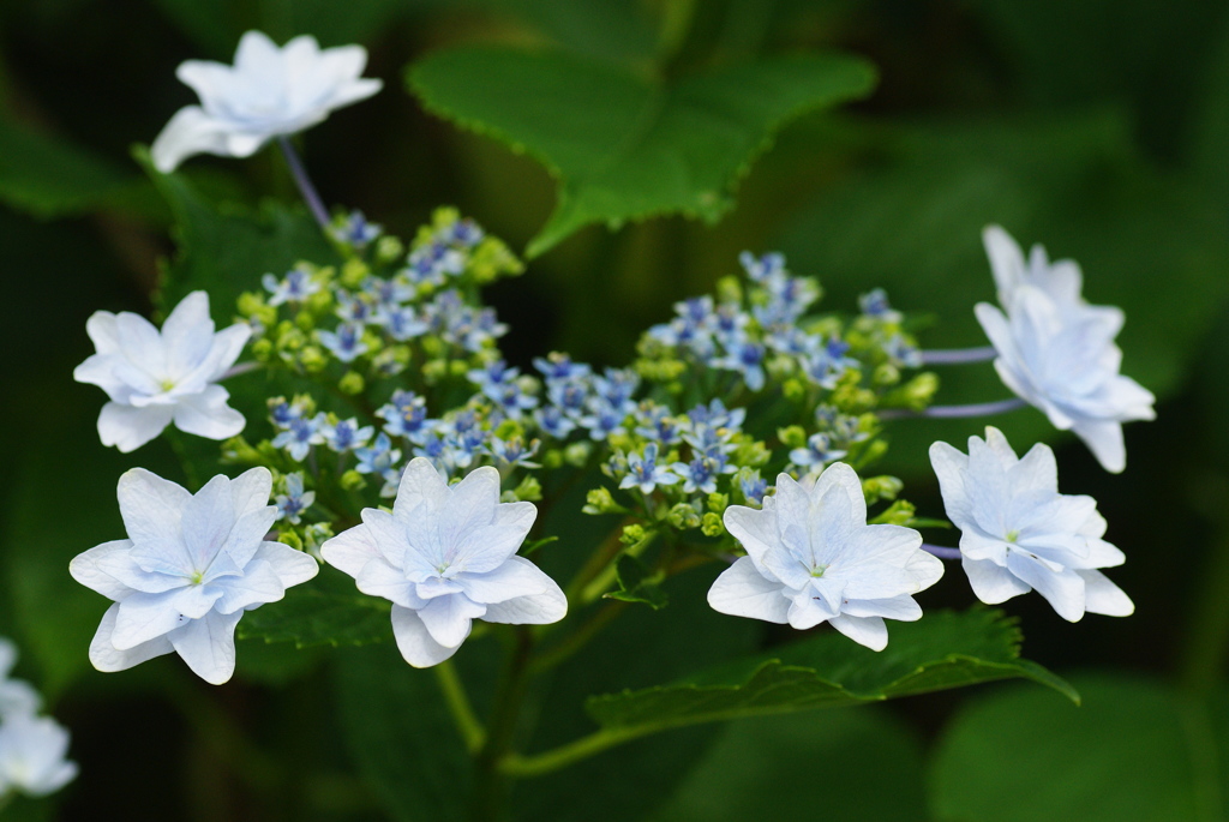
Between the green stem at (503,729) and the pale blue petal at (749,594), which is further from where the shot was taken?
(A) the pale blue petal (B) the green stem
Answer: B
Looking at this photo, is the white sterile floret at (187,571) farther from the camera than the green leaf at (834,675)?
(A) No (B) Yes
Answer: A
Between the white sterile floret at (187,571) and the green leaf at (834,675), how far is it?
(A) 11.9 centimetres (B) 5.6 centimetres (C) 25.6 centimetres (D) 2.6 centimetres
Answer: A
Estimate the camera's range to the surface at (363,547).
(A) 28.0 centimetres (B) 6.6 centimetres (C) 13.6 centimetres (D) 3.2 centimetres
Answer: A
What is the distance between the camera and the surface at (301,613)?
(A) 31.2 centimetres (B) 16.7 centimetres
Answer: A
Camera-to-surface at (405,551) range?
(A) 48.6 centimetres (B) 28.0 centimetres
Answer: B
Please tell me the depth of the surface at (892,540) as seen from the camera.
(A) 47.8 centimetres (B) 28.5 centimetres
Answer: B
